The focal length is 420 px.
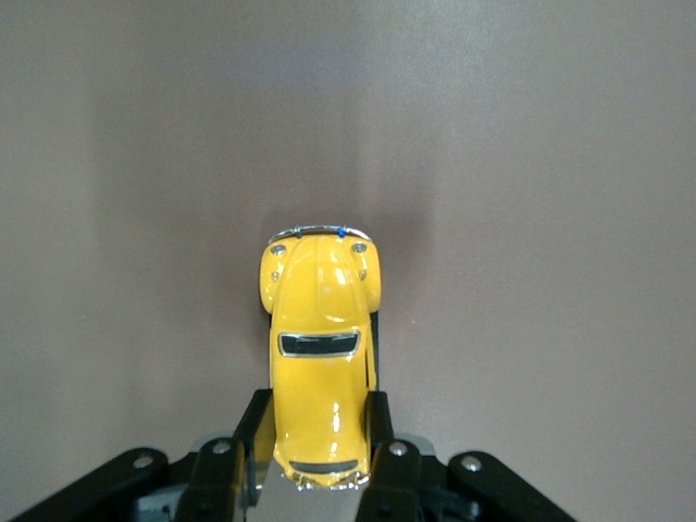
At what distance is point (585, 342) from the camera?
0.177 meters

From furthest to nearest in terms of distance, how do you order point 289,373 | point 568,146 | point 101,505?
point 568,146, point 289,373, point 101,505

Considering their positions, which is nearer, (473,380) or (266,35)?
(266,35)

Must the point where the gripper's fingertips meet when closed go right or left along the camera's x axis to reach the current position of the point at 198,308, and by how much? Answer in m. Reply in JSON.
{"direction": "left", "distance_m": 0.051}

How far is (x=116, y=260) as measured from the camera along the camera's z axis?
0.548 feet

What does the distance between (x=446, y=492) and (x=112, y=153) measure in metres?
0.162

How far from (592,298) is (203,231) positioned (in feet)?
0.528

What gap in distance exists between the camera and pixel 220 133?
0.526 ft

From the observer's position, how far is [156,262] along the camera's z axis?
0.168 metres

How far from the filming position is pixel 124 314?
0.171m

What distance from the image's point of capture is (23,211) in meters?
0.163

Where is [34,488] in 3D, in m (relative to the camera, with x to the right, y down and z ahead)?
(-0.138, 0.098, 0.182)

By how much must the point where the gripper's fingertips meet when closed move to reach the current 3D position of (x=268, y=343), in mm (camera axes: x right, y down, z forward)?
(-23, -27, 10)

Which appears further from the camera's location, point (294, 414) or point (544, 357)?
point (544, 357)

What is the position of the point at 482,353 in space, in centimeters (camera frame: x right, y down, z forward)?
(5.5, 3.8, 17.7)

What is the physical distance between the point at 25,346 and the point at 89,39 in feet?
0.407

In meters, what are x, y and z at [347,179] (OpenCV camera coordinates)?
(-0.001, -0.032, 0.164)

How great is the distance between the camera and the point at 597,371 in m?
0.179

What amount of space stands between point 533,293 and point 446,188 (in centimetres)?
5.7

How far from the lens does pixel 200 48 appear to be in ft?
0.509

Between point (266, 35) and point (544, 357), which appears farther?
point (544, 357)

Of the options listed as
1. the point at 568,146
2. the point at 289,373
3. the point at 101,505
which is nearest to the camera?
the point at 101,505

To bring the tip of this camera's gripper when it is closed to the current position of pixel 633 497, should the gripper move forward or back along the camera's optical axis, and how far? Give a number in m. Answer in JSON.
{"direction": "forward", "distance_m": 0.025}

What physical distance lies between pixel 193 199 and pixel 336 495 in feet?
0.464

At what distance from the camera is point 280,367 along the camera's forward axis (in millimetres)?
144

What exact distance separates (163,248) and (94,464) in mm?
102

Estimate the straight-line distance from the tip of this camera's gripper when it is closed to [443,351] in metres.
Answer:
0.056
